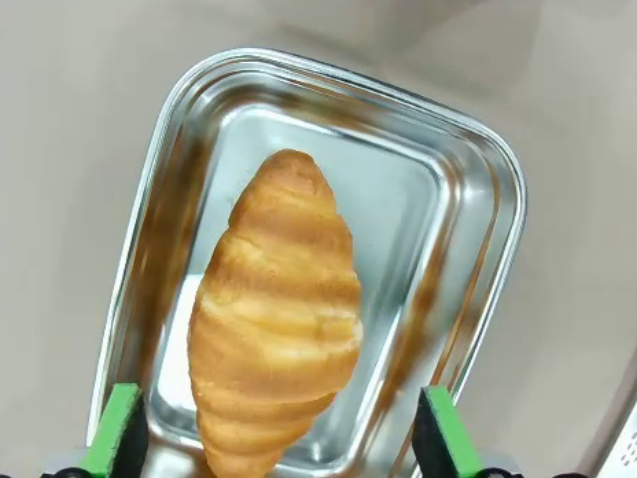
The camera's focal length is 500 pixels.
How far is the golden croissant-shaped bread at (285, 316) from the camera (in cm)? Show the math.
Real size ≈ 6.5 cm
Opposite edges: (191, 319), (359, 314)
Size in pixels = √((359 - 191)² + (319 - 314)²) = 168 px
Distance from the camera = focal length · real size / size in pixels = 500 · 6.5 / 168 = 19.3 cm
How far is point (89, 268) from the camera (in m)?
0.218
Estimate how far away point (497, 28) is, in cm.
19.8
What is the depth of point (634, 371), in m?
0.233
